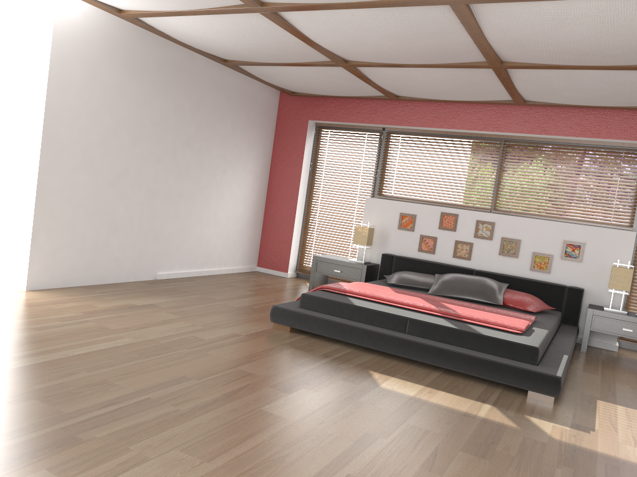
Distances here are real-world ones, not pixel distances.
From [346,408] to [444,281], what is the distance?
2845 mm

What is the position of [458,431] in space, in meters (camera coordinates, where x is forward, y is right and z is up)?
(2.83, 0.72, -0.99)

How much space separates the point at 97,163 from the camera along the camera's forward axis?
502 centimetres

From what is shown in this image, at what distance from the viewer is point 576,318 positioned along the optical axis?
18.0 ft

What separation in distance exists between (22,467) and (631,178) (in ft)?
19.1

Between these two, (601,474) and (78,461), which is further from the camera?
(601,474)

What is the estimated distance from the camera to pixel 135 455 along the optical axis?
2139 mm

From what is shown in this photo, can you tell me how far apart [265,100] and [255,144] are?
60cm

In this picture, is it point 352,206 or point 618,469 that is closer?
point 618,469

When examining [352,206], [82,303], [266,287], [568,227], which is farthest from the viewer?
[352,206]

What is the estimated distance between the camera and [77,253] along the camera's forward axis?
4.97 metres

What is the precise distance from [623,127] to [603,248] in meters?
1.23

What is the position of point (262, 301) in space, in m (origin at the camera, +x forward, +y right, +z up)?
(5.52, -0.56, -0.63)

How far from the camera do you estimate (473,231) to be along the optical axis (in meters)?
6.13

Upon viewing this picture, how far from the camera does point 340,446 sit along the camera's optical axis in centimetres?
247

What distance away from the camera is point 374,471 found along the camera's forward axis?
2277mm

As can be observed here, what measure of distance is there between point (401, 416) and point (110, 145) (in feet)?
12.1

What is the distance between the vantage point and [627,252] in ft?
17.8

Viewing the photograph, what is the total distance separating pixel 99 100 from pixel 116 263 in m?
1.55

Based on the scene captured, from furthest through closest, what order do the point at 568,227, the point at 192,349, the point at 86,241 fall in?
the point at 568,227 → the point at 86,241 → the point at 192,349

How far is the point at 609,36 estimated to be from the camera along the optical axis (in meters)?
3.39

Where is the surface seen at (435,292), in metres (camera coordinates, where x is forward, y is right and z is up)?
(5.46, 1.15, -0.53)

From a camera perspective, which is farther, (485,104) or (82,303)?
(485,104)
